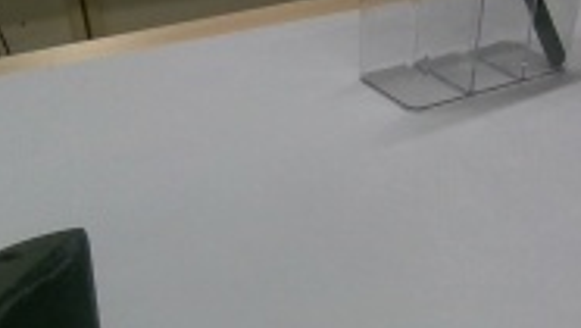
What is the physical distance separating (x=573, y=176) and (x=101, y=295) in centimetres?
21.8

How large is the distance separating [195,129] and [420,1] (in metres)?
0.134

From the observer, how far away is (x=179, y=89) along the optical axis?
410mm

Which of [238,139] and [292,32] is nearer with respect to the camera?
[238,139]

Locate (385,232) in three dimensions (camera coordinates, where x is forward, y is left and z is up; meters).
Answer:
(0.282, -0.040, -0.029)

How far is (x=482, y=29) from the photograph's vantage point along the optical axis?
37.3cm

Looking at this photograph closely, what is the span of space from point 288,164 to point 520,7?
0.163 metres

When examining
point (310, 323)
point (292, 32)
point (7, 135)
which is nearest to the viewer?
point (310, 323)

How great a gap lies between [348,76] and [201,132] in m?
0.106

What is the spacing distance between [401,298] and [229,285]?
6.5 centimetres

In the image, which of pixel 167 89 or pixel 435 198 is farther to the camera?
pixel 167 89

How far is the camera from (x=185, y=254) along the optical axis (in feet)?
0.901

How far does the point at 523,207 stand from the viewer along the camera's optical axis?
294mm

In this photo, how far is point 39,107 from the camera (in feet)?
1.295

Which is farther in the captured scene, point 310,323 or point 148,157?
point 148,157

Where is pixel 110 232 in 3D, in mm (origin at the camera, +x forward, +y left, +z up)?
(289, 74, -29)

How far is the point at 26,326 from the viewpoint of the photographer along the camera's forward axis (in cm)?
7.4

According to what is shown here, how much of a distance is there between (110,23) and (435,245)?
1409mm

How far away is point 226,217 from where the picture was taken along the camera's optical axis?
0.969 ft

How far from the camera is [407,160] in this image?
33.3 centimetres

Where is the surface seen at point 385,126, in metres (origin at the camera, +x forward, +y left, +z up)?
(0.363, -0.052, 0.020)

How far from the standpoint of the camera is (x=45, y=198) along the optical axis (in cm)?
31.3

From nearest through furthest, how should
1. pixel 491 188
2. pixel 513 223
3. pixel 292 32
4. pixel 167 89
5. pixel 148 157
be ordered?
pixel 513 223 → pixel 491 188 → pixel 148 157 → pixel 167 89 → pixel 292 32
